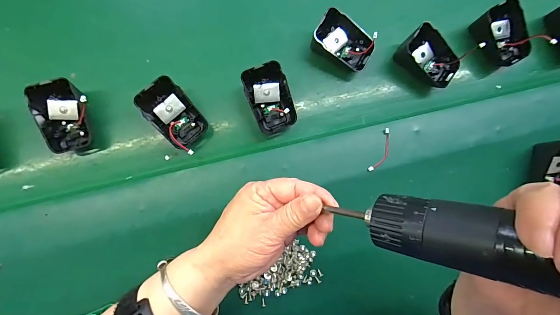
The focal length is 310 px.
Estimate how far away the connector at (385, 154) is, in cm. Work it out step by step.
Edge pixels: (388, 127), (370, 171)
Physical span ~ 5.4 cm
Apparent span = sqrt((388 - 370)**2 + (171 - 127)**2) = 48 px
Depth = focal length * physical span / apparent span = 310 * 5.4 / 48 = 34.9 cm
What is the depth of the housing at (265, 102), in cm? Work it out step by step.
Edge pixels: (258, 66), (283, 132)
Physical span ~ 7.6 cm
Apparent span = sqrt((283 - 258)**2 + (132 - 66)**2) = 71 px
Depth = focal length * physical span / apparent span = 310 * 7.6 / 71 = 33.2 cm
